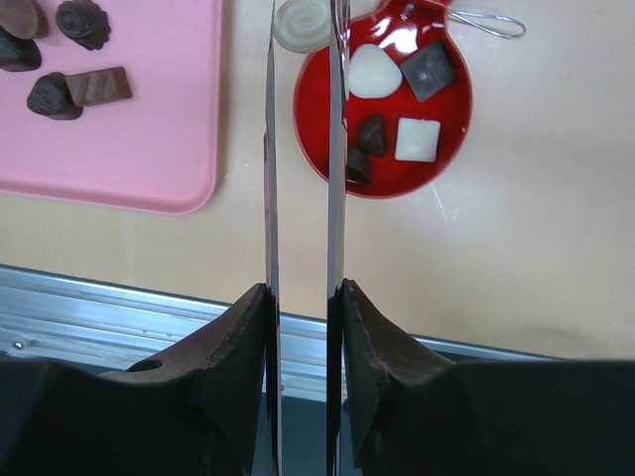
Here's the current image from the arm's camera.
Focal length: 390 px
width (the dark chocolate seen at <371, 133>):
20 mm
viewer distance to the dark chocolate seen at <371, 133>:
254 mm
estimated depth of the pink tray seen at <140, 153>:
283 mm
